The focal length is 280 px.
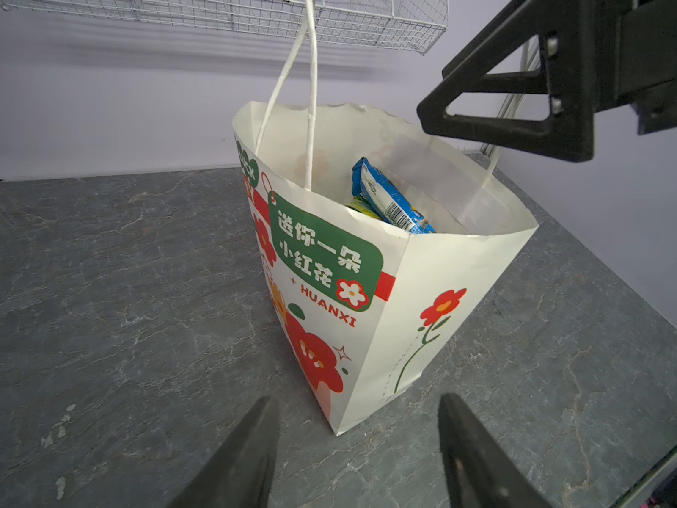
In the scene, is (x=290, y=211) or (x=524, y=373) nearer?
(x=290, y=211)

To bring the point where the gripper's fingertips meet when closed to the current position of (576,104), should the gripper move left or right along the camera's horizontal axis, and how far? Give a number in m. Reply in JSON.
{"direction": "right", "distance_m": 0.090}

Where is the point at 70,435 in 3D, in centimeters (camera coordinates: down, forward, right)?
(17.3, 30.9, -27.3)

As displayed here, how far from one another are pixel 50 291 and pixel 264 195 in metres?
0.395

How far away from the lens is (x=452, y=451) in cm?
8.1

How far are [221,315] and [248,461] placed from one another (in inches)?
14.55

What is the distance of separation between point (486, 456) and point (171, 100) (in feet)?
2.180

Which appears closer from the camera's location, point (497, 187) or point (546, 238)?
point (497, 187)

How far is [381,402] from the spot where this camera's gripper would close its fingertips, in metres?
0.252

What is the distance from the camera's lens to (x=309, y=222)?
0.186 m

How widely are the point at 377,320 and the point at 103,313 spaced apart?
0.390 metres

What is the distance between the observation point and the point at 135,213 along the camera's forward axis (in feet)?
1.679

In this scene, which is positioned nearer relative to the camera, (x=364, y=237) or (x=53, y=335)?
(x=364, y=237)

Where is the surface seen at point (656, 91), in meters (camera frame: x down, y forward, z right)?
(-0.057, 0.100, 0.120)

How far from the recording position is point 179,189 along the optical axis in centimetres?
56.6

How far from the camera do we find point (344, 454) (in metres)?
0.325

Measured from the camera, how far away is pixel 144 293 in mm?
419

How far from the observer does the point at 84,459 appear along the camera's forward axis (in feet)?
0.980

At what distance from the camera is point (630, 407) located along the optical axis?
40.2 cm

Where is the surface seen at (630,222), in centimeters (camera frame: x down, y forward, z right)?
(-6.7, 61.3, 66.9)

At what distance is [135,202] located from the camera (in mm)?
529

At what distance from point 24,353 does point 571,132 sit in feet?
1.781

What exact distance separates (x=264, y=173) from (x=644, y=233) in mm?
834

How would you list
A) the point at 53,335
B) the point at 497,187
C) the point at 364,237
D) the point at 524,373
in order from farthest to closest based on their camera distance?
the point at 524,373, the point at 53,335, the point at 497,187, the point at 364,237

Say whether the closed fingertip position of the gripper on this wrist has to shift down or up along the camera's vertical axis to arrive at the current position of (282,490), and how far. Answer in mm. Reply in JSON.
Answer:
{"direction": "down", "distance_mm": 178}

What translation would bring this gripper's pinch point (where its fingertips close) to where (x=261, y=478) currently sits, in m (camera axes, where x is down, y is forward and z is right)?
(0.009, -0.012, -0.026)

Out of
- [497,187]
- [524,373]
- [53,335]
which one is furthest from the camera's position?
[524,373]
